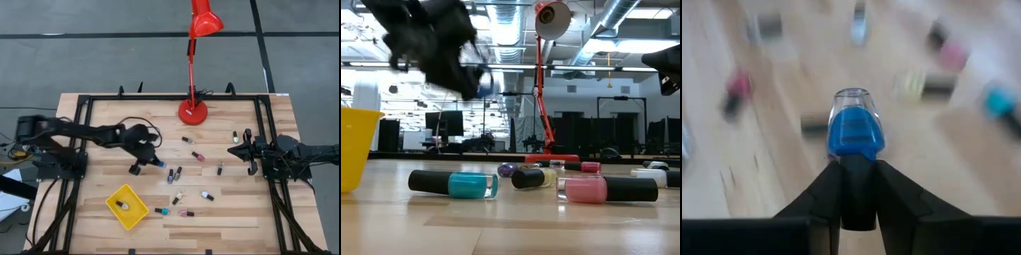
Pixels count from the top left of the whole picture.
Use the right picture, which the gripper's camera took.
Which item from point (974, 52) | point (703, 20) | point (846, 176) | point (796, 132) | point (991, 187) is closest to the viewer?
point (846, 176)

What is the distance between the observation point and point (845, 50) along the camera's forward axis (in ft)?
1.02

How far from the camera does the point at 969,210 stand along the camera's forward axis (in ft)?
0.67

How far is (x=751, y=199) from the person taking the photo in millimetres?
217

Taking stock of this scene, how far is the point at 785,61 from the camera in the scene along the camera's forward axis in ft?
1.00

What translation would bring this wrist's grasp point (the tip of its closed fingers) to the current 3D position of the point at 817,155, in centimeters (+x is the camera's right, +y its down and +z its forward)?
(-3.9, 0.9, 12.7)

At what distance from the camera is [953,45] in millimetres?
294

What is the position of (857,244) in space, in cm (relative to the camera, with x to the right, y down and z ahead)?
(0.6, 10.0, 19.5)

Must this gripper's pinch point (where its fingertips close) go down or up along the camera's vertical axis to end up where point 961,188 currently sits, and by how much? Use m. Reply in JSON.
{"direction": "down", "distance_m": 0.036}

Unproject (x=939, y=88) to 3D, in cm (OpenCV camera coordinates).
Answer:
(10.1, -4.4, 27.1)

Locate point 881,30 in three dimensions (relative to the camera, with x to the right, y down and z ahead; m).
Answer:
(0.042, -0.137, 0.326)

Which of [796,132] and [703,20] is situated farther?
[703,20]

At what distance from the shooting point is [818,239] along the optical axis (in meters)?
0.04

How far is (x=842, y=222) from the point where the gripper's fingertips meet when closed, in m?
0.03

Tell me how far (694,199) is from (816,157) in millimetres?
129

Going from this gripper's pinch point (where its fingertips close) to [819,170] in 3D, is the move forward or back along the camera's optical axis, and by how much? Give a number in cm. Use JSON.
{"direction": "forward", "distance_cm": 11.9}

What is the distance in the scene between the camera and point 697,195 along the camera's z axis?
22.0 centimetres

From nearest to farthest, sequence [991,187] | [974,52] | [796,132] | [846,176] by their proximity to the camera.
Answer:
[846,176] < [991,187] < [796,132] < [974,52]

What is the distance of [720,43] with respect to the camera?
0.33 metres

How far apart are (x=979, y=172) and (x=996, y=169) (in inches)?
0.65

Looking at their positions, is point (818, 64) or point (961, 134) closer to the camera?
point (961, 134)

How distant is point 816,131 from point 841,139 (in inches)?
6.06

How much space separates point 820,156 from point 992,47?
0.839 ft

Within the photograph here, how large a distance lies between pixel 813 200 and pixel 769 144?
196mm

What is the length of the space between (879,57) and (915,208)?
26.3 cm

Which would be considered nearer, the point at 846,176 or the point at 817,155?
the point at 846,176

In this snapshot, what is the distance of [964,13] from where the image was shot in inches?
13.12
